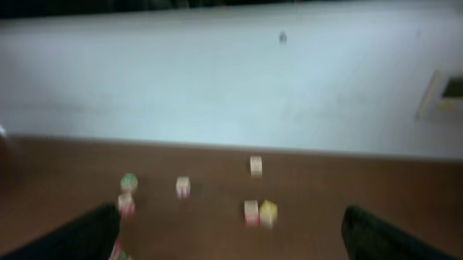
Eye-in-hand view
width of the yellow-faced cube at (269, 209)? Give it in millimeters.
around 42 mm
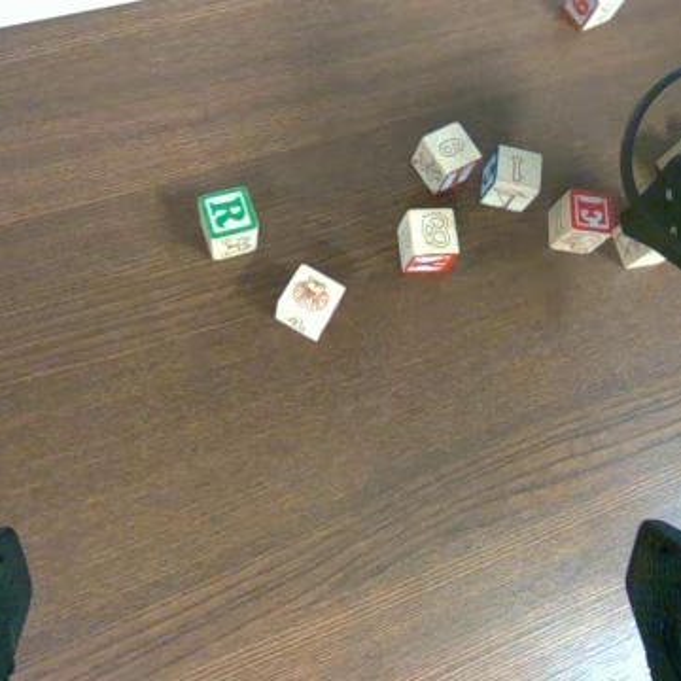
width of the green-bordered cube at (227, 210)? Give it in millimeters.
around 32 mm
